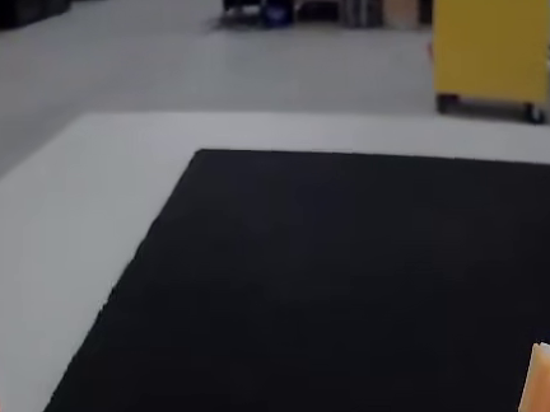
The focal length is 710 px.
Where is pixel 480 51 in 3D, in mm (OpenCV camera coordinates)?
(1090, -831, 3503)

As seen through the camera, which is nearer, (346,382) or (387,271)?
(346,382)

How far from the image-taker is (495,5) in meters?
3.388

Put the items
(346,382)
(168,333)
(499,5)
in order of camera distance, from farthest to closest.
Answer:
(499,5) → (168,333) → (346,382)

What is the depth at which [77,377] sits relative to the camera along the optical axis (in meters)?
0.454

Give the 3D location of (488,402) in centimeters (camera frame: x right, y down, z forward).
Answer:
(13.9, 12.5, 42.1)

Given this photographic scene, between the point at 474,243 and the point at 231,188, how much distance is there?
27.6 centimetres

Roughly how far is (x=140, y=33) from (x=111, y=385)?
19.656 feet

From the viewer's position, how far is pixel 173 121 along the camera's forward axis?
106.2 cm

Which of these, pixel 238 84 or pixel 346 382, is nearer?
pixel 346 382

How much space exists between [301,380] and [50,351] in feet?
0.604

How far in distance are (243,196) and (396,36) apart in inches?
219.12

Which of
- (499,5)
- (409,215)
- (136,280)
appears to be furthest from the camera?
(499,5)

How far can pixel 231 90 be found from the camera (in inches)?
166.71

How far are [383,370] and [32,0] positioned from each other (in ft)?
23.345

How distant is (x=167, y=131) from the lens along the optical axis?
3.315ft

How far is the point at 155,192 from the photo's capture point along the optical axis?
77.6 centimetres

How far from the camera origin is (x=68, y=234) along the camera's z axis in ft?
2.210

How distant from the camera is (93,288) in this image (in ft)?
1.870

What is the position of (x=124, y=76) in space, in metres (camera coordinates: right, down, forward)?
(-1.041, -0.905, 4.716)

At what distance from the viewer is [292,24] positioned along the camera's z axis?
6.496 meters

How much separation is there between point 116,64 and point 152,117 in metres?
4.223

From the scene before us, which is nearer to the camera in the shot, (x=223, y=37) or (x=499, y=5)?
(x=499, y=5)
